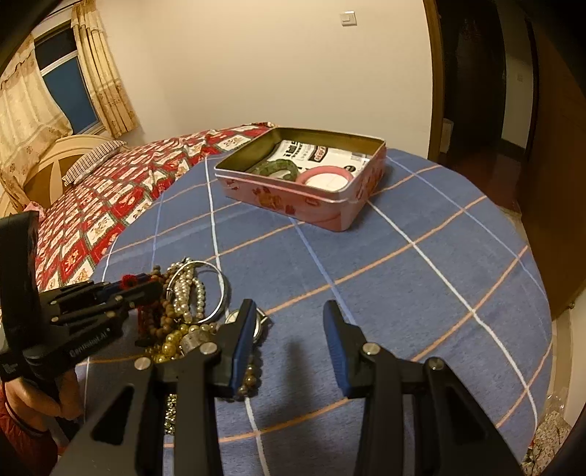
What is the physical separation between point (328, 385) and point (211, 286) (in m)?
0.14

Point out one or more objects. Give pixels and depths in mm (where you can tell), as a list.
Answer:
- green bangle [278,168]
- pink tin [304,198]: 220 mm
- wristwatch [259,324]
- pink ring [326,176]

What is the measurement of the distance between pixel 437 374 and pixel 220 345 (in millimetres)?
83

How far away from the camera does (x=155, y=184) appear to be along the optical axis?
1.391ft

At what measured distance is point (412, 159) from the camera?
29.1 centimetres

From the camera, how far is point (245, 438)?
10.8 centimetres

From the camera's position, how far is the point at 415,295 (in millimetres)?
158

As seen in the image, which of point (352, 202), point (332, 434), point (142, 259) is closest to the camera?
point (332, 434)

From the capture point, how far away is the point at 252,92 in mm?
1350

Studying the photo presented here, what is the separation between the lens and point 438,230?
19.5 cm

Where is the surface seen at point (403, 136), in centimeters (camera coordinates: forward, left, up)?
(109.9, -71.4, 68.6)

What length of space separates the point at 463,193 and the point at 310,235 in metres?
0.21

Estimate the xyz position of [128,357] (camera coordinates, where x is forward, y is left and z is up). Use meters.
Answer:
(0.161, 0.156, -0.106)

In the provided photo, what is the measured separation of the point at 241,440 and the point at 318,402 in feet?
0.20

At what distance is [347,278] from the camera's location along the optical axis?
186 millimetres

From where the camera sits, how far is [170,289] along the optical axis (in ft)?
0.65

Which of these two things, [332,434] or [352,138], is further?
[352,138]
